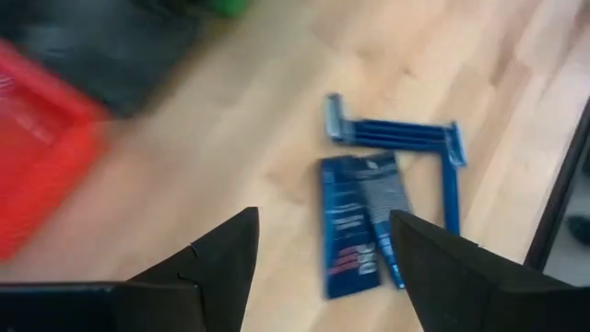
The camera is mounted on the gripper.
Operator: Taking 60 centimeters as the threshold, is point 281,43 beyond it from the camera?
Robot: No.
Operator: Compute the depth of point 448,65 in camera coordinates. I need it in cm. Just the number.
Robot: 31.0
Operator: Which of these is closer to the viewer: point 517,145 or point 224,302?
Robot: point 224,302
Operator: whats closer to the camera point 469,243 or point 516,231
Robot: point 469,243
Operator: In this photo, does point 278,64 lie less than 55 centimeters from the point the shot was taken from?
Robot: Yes.
